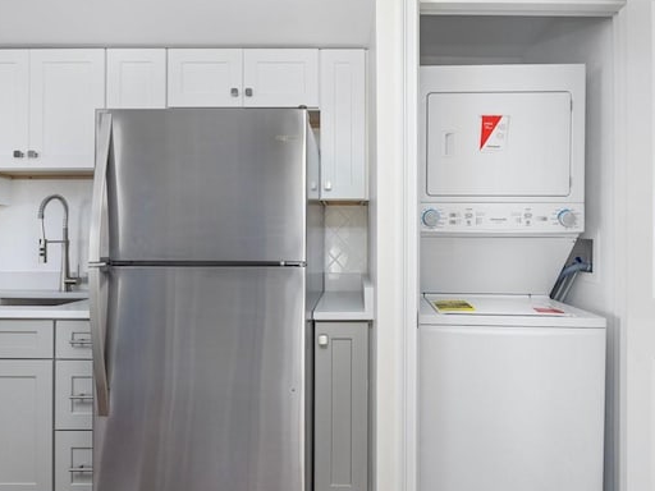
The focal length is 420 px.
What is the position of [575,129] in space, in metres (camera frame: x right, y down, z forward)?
(0.93, -0.43, 1.53)

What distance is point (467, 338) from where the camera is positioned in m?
1.45

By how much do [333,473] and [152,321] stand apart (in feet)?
3.17

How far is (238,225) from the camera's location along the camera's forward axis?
157 cm

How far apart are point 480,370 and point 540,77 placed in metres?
1.11

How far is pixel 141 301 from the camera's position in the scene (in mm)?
1603

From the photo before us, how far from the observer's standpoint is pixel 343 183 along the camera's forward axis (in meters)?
2.17

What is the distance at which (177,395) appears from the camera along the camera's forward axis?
1606 millimetres

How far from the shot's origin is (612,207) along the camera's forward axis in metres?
1.47

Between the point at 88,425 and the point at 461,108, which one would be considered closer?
the point at 461,108

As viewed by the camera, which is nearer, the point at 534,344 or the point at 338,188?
the point at 534,344

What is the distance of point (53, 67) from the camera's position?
2.26 metres

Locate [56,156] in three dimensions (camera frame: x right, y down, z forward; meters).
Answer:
(-1.36, -0.45, 2.26)

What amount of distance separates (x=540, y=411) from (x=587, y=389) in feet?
0.59

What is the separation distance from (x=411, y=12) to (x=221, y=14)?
0.96 metres

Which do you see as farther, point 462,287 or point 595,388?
point 462,287

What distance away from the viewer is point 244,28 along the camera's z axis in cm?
202

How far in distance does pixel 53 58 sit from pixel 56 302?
1271 mm

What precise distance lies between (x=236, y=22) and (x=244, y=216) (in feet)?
3.28

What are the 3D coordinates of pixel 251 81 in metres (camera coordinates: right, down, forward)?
(-0.38, -0.84, 2.20)

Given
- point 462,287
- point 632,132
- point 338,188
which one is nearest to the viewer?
point 632,132

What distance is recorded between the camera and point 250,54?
2193mm

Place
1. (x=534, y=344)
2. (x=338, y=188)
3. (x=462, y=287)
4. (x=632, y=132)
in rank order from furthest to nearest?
(x=338, y=188) > (x=462, y=287) > (x=534, y=344) > (x=632, y=132)
